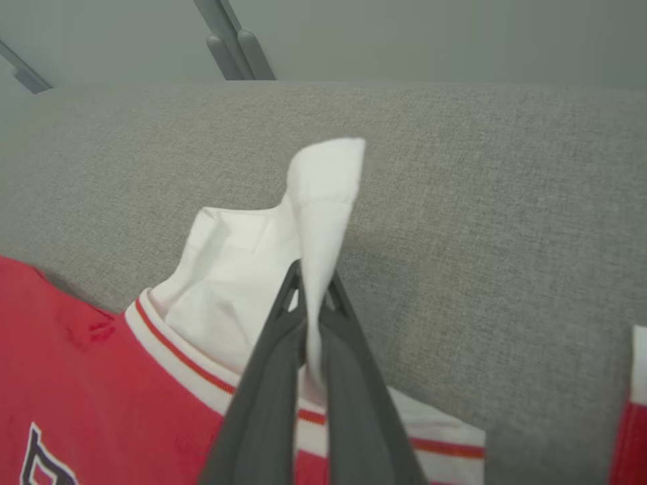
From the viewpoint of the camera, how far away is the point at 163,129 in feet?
0.868

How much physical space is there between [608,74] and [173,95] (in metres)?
0.468

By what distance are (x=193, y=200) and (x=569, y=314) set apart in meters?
0.199

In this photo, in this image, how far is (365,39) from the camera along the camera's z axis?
1.566 ft

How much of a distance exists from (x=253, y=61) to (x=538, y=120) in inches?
21.70

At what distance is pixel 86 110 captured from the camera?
1.080 feet

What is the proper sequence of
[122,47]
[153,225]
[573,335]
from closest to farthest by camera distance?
[573,335]
[153,225]
[122,47]

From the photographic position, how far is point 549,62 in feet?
1.312

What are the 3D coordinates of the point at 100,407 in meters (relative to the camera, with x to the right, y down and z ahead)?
(-0.106, 0.079, 0.150)

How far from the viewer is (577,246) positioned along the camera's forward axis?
5.48 inches

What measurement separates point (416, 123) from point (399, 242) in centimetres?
8.0

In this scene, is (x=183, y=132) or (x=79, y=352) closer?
(x=79, y=352)

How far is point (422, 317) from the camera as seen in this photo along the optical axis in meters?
0.140

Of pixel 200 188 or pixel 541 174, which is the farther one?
pixel 200 188

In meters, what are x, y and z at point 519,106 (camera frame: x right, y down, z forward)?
(0.104, -0.073, 0.183)

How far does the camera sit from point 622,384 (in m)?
0.114

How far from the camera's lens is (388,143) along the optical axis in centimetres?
19.4
